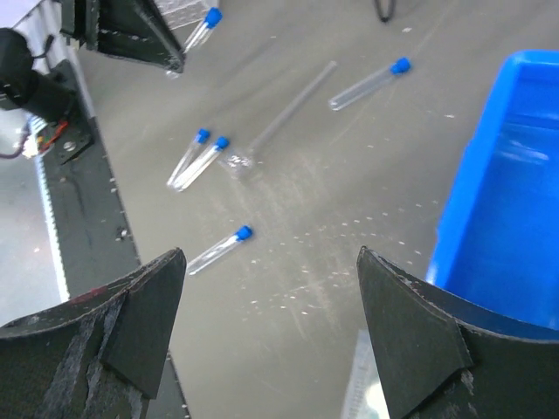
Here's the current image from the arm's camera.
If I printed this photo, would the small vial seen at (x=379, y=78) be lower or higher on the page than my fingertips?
higher
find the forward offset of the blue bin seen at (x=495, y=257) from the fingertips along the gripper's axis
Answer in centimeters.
6.8 cm
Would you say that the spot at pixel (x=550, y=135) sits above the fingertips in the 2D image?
yes
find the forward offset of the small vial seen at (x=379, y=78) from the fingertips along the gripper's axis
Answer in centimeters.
25.7 cm
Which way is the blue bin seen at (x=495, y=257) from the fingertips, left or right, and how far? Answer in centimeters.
18.0 cm right
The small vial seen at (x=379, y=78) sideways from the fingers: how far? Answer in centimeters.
11.0 cm right
